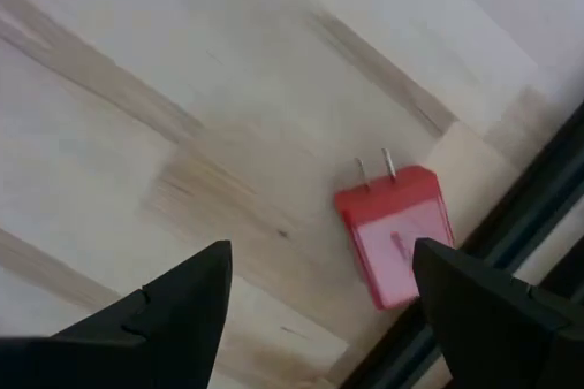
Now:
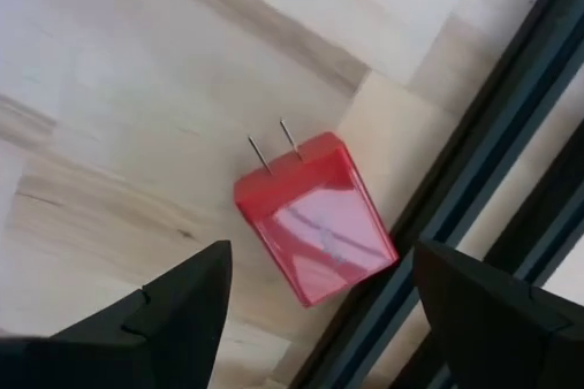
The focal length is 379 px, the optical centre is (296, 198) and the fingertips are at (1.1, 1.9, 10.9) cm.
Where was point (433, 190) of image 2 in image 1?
[496, 225]
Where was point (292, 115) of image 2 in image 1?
[391, 146]
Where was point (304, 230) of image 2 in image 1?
[392, 241]
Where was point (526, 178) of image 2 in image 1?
[577, 227]
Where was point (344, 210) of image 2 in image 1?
[427, 228]
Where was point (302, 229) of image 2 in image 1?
[390, 240]
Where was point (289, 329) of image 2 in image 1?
[352, 331]
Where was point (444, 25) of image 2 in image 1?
[520, 94]
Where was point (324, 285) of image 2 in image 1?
[401, 292]
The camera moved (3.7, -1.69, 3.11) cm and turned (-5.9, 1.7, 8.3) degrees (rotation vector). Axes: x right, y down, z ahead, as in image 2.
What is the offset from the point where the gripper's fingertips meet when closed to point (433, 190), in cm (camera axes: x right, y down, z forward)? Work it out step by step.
Same point in image 1: (496, 225)
Lens distortion: small
Without the rotation = (496, 225) rotated by (5.9, -1.7, -8.3) degrees = (481, 158)
Parallax in x = 481 - 433 = 48 px
Pixels from centre = 481 - 296 = 185 px
Depth = (focal length * move right - pixels from centre * move ahead) / parallax = (379 * 3.7 - 185 * 3.11) / 48 = (1402.3 - 575.35) / 48 = 826.95 / 48 = 17.2 cm
Right of the camera = (x - centre x) * depth / focal length = (433 - 296) * 17.2 / 379 = 6.2 cm
Down from the camera = (y - centre y) * depth / focal length = (190 - 198) * 17.2 / 379 = -0.4 cm
Offset = (right, down, depth) - fingertips = (6.2, -0.4, 17.2) - (1.1, 1.9, 10.9) = (5.1, -2.3, 6.3) cm
Between the fingers? no
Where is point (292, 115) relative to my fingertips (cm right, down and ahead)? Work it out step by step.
Same point in image 1: (391, 146)
Lens distortion: small
Without the rotation = (391, 146) rotated by (5.9, -1.7, -8.3) degrees = (370, 93)
Parallax in x = 370 - 292 = 78 px
Pixels from centre = 370 - 296 = 74 px
Depth = (focal length * move right - pixels from centre * move ahead) / parallax = (379 * 3.7 - 74 * 3.11) / 78 = (1402.3 - 230.14) / 78 = 1172.16 / 78 = 15.0 cm
Right of the camera = (x - centre x) * depth / focal length = (292 - 296) * 15.0 / 379 = -0.2 cm
Down from the camera = (y - centre y) * depth / focal length = (115 - 198) * 15.0 / 379 = -3.3 cm
Offset = (right, down, depth) - fingertips = (-0.2, -3.3, 15.0) - (1.1, 1.9, 10.9) = (-1.3, -5.2, 4.1) cm
Between the fingers? no
